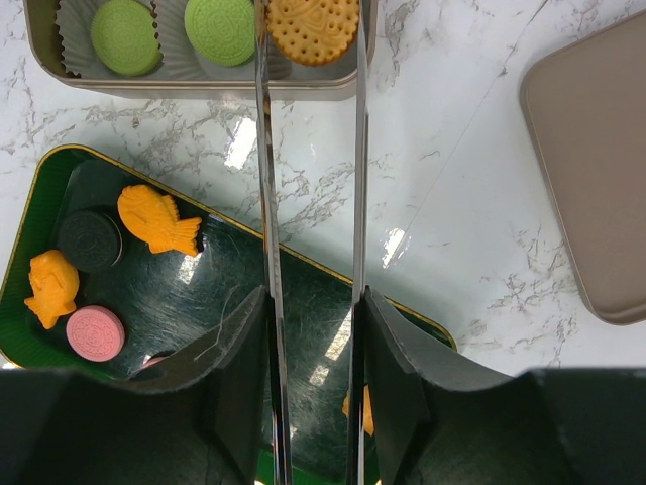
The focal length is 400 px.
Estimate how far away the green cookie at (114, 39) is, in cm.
25.8
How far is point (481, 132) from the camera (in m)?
0.255
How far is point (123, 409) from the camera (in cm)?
4.3
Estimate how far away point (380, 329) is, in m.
0.103
